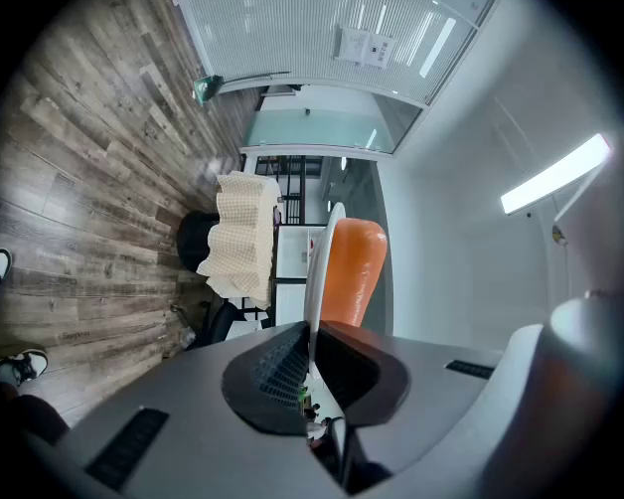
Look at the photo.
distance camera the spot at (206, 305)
109.6 centimeters
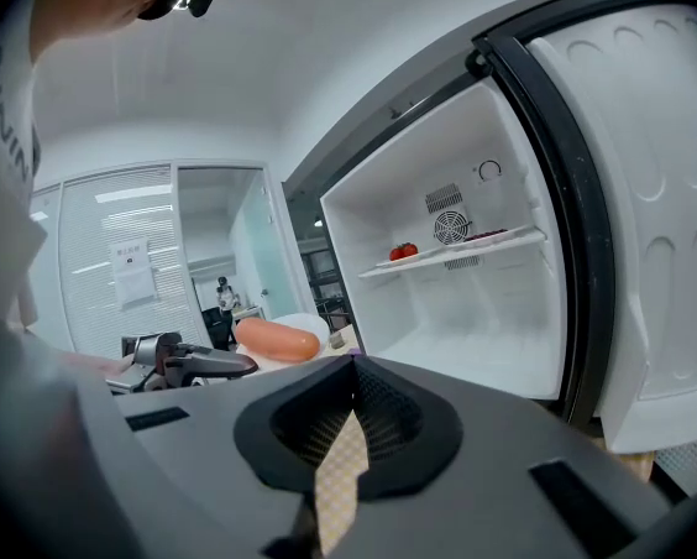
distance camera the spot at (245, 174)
172.4 centimeters
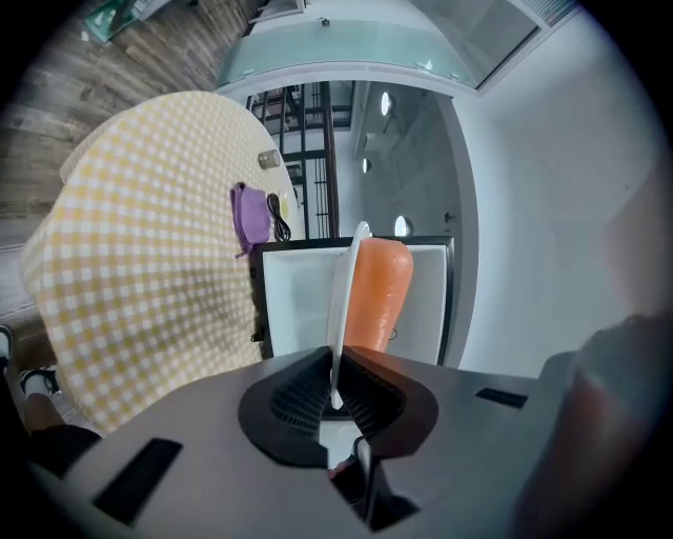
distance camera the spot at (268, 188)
41.7 centimeters
